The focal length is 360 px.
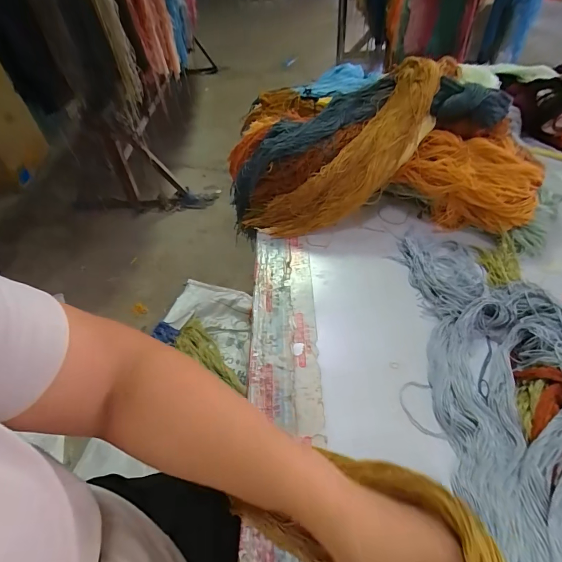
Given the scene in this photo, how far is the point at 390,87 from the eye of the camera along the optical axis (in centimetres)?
56.2

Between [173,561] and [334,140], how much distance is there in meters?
0.558

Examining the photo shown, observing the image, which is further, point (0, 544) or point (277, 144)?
point (277, 144)

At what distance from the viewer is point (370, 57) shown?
2.455 metres

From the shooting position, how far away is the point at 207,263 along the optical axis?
55.85 inches

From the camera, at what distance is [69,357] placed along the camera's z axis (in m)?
0.260

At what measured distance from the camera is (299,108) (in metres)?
0.733

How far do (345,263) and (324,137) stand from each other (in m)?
0.204

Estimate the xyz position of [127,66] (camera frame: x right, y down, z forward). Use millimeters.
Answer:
(-543, -756, 1256)

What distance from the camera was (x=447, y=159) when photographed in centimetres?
52.6

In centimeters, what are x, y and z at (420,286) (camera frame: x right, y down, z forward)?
(18.8, 0.8, 48.0)

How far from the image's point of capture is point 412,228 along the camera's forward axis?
575 mm

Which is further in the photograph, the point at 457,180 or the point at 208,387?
the point at 457,180

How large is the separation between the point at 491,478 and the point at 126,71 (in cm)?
153.4

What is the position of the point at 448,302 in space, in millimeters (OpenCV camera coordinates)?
(211, 27, 447)

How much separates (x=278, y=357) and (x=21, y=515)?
0.278 m

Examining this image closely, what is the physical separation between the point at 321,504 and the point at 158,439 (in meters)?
0.136

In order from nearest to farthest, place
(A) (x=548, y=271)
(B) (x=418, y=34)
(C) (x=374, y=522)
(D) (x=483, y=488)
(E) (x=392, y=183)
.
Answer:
(C) (x=374, y=522) → (D) (x=483, y=488) → (A) (x=548, y=271) → (E) (x=392, y=183) → (B) (x=418, y=34)

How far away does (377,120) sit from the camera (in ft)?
1.825

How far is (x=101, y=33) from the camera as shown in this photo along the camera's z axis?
1.195 meters

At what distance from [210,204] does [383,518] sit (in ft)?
5.059

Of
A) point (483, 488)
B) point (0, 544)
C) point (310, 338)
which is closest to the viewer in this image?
point (0, 544)

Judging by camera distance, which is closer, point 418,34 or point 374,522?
point 374,522
